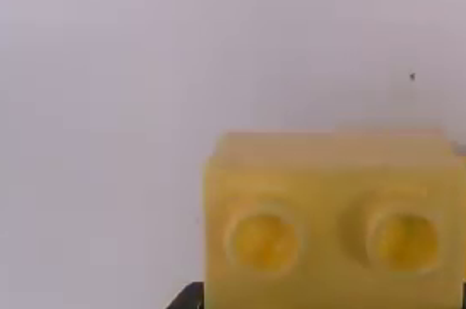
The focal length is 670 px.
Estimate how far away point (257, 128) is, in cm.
21.0
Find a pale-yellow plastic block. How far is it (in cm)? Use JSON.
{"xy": [335, 231], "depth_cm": 8.8}
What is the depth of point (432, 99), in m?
0.202
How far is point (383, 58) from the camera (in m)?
0.204
